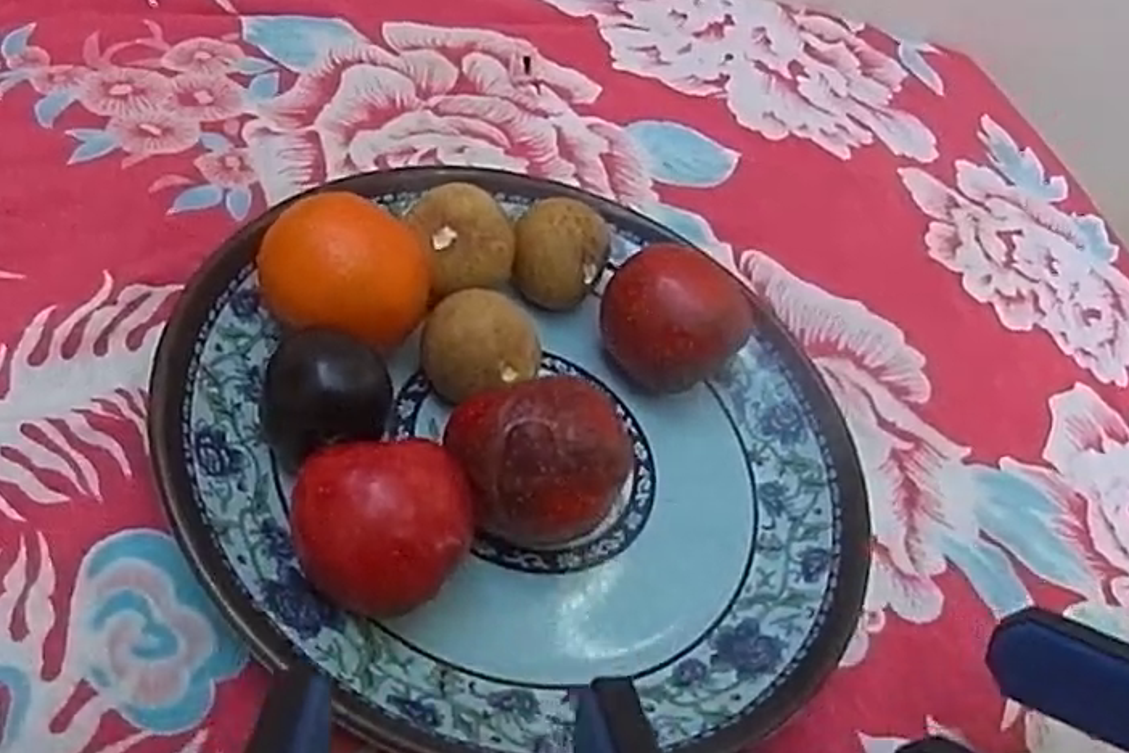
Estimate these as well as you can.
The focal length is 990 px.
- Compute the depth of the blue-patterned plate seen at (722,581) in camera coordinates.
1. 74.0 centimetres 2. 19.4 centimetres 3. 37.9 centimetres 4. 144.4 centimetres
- 2. 19.4 centimetres
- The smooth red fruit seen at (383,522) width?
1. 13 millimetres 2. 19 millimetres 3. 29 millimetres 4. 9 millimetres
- 3. 29 millimetres
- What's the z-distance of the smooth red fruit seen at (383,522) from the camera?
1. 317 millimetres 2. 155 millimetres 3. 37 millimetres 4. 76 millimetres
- 2. 155 millimetres
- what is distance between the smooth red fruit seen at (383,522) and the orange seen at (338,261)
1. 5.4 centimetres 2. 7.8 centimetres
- 1. 5.4 centimetres
